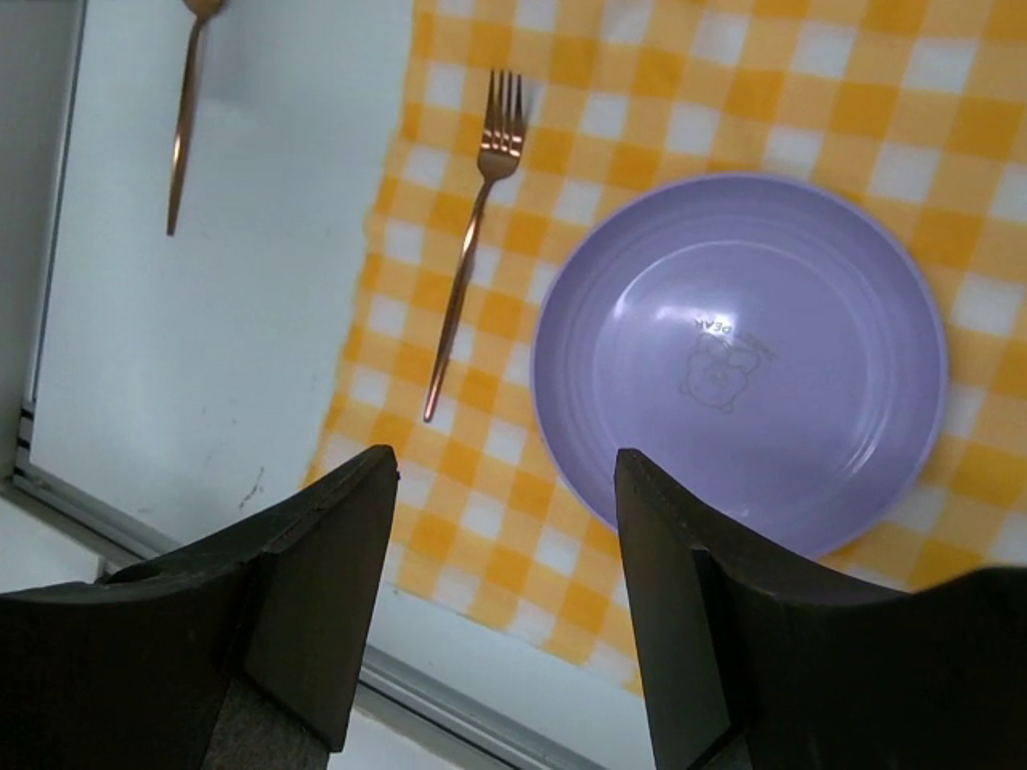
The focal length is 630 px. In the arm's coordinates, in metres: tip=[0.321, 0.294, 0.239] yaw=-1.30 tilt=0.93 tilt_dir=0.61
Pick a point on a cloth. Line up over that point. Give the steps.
Cloth: pixel (886, 103)
Spot straight below the gripper: (676, 411)
Offset right in the picture ≈ 0.100 m
Offset up in the picture ≈ 0.152 m
Picture right, in the arm's axes = (cos(yaw), sin(yaw)) = (cos(-1.30), sin(-1.30)) = (0.267, -0.964)
Picture up, in the arm's axes = (-sin(yaw), cos(yaw)) = (0.964, 0.267)
Move = offset right × picture right + offset up × picture up = 0.100 × (0.267, -0.964) + 0.152 × (0.964, 0.267) = (0.173, -0.056) m
Target = tip + move = (0.321, 0.294) + (0.173, -0.056) = (0.494, 0.238) m
Length of the move = √(0.173² + (-0.056)²) = 0.182 m
Lined up before the move (within 0.02 m)? 0.182 ≥ 0.02, so no
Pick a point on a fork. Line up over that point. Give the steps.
Fork: pixel (501, 145)
Spot straight below the gripper: (676, 411)
Offset right in the picture ≈ -0.104 m
Offset up in the picture ≈ 0.157 m
Picture right, in the arm's axes = (cos(yaw), sin(yaw)) = (cos(-1.30), sin(-1.30)) = (0.267, -0.964)
Picture up, in the arm's axes = (-sin(yaw), cos(yaw)) = (0.964, 0.267)
Move = offset right × picture right + offset up × picture up = -0.104 × (0.267, -0.964) + 0.157 × (0.964, 0.267) = (0.124, 0.142) m
Target = tip + move = (0.321, 0.294) + (0.124, 0.142) = (0.445, 0.436) m
Length of the move = √(0.124² + 0.142²) = 0.189 m
Lined up before the move (within 0.02 m)? 0.189 ≥ 0.02, so no
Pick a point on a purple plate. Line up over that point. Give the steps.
Purple plate: pixel (740, 329)
Spot straight below the gripper: (676, 411)
Offset right in the picture ≈ 0.033 m
Offset up in the picture ≈ 0.044 m
Picture right, in the arm's axes = (cos(yaw), sin(yaw)) = (cos(-1.30), sin(-1.30)) = (0.267, -0.964)
Picture up, in the arm's axes = (-sin(yaw), cos(yaw)) = (0.964, 0.267)
Move = offset right × picture right + offset up × picture up = 0.033 × (0.267, -0.964) + 0.044 × (0.964, 0.267) = (0.051, -0.020) m
Target = tip + move = (0.321, 0.294) + (0.051, -0.020) = (0.372, 0.274) m
Length of the move = √(0.051² + (-0.020)²) = 0.055 m
Lined up before the move (within 0.02 m)? 0.055 ≥ 0.02, so no
